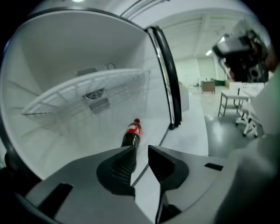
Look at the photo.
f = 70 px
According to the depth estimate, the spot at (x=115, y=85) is 12.2 inches from the camera.
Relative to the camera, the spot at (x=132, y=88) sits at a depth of 13.7 inches.
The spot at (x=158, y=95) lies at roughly 11.2 inches from the camera.
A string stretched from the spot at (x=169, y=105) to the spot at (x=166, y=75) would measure 5.2 inches.
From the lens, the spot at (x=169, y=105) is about 11.6 inches away.
